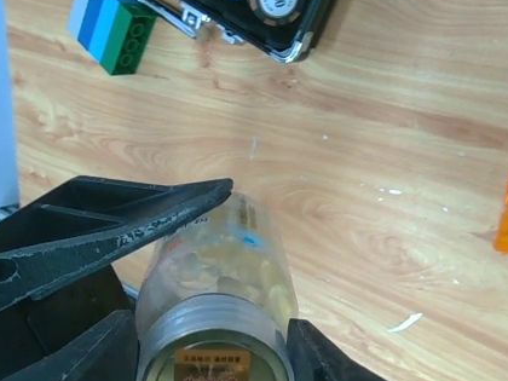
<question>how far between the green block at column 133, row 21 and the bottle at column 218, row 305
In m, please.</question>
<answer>My estimate is 0.413m.</answer>
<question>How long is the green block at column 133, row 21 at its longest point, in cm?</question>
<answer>It's 6.7cm long.</answer>
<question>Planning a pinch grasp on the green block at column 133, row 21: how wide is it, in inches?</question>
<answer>Around 1.4in, I'd say.</answer>
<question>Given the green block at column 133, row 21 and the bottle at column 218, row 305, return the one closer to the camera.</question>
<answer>Pretty sure it's the bottle.</answer>
